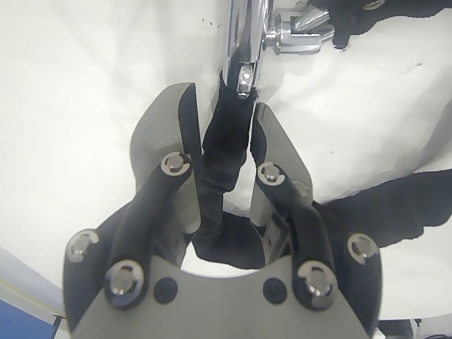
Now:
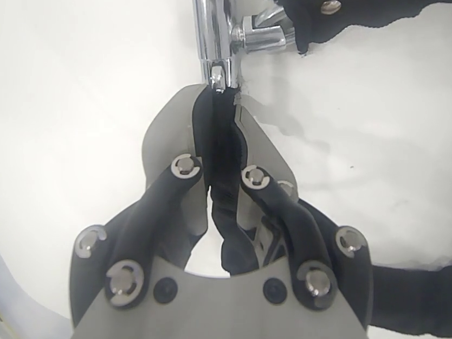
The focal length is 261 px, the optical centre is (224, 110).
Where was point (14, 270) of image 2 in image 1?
hidden
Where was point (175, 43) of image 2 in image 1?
[148, 92]
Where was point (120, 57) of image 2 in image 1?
[100, 114]
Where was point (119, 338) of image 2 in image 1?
on the gripper
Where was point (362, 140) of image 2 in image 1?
[335, 131]
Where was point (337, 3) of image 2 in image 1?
moved
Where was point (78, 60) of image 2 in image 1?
[61, 125]
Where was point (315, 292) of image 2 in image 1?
on the gripper
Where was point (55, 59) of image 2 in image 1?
[38, 128]
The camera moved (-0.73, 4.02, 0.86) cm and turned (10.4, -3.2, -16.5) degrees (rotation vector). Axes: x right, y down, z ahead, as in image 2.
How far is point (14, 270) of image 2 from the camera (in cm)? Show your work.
Same point in image 1: hidden, so can't triangulate
Depth by eye ≈ 32.8 cm
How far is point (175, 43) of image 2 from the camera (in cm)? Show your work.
Same point in image 1: (148, 92)
Lens distortion: small
Corrected for the turn = (148, 92) rotated by (-10.4, 3.2, 16.5) degrees = (165, 120)
Disparity in y = 120 − 43 = 77 px
Pixels from centre = 120 − 110 = 10 px
Depth = (focal length × move down − pixels from centre × move ahead) / disparity = (261 × 4.02 − 10 × 0.86) / 77 = (1049.22 − 8.6) / 77 = 1040.62 / 77 = 13.5 cm
